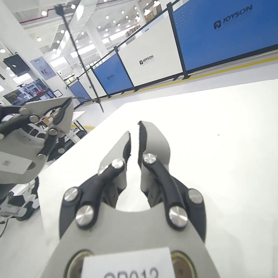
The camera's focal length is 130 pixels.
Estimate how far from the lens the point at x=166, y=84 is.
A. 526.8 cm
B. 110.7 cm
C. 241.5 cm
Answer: C.
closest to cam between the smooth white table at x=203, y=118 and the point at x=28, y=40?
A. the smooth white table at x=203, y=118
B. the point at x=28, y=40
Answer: A.
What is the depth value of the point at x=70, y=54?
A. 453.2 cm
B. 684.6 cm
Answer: A.
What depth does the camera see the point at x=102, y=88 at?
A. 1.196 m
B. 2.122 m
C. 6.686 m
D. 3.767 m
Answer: D.
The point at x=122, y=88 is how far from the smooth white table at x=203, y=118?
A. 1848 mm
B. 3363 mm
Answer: B.
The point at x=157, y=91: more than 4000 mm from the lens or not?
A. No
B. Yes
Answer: A.
